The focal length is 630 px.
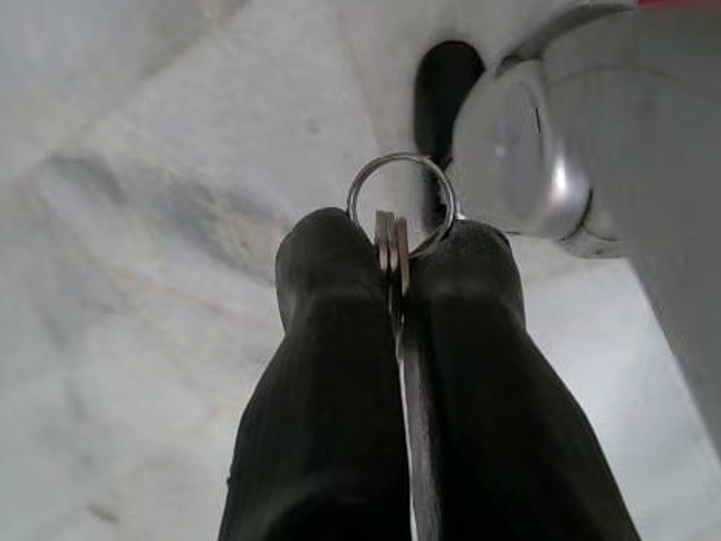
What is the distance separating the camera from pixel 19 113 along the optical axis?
0.583m

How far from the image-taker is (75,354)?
2.100 ft

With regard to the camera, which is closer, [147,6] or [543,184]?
[543,184]

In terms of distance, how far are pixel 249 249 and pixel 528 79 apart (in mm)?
402

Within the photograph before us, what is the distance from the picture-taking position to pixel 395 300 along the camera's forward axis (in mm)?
87

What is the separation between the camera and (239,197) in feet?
1.944

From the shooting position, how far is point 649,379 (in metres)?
0.618

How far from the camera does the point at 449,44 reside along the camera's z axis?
0.545 meters

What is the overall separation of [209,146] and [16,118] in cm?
19.3

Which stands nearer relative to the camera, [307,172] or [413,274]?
[413,274]

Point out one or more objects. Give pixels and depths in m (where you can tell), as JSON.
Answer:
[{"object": "keys", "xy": [392, 252], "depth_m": 0.093}, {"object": "round key ring", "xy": [401, 189]}, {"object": "pale marble floor", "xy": [50, 139], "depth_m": 0.588}]

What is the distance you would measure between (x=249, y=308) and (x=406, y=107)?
24.8 centimetres

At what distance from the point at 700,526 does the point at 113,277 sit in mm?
653

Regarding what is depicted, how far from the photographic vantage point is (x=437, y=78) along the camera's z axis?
1.786 feet

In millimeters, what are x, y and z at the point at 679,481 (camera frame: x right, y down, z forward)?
(324, 214, 650)

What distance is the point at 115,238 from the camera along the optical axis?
60.9cm

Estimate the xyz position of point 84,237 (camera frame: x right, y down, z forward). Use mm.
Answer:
(-277, -33, 611)
